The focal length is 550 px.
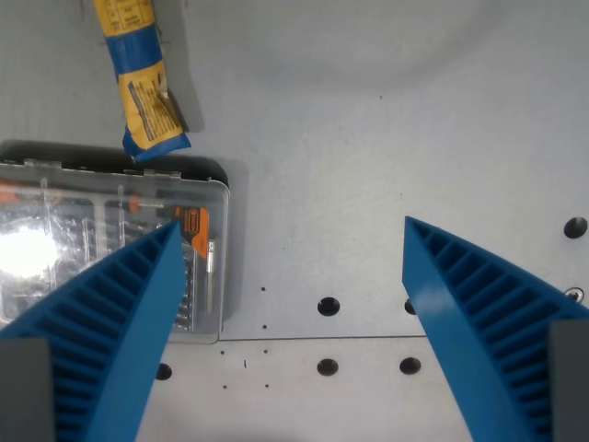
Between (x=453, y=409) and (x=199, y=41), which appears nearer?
(x=199, y=41)

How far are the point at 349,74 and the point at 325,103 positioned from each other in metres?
0.025

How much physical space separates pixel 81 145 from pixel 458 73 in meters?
0.261

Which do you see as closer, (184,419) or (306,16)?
(306,16)

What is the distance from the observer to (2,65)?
365 millimetres

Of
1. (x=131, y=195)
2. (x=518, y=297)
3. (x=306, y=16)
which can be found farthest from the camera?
(x=131, y=195)

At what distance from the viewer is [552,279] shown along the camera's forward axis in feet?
1.448

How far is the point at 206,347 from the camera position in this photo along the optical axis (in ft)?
1.514

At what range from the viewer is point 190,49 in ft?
1.190

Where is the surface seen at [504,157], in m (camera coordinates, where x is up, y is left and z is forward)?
(0.049, -0.147, 0.397)

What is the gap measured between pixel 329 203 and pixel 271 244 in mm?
54

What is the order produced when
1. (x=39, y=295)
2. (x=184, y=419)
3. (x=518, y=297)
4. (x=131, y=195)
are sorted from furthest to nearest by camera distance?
1. (x=184, y=419)
2. (x=39, y=295)
3. (x=131, y=195)
4. (x=518, y=297)

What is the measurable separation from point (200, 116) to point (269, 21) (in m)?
0.078

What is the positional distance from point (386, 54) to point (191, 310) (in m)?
0.229

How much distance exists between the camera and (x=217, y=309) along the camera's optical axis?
423 millimetres

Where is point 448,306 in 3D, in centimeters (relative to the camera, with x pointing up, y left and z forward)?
(-1.7, -3.2, 11.9)

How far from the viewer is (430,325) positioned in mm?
135

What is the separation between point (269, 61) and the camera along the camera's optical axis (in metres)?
0.366

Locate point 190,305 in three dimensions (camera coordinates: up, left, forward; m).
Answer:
(-0.058, 0.080, 0.415)

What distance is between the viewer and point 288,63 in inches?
14.45

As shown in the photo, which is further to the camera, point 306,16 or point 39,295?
point 39,295

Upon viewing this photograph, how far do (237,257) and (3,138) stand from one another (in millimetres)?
182

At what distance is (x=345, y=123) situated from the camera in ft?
1.261
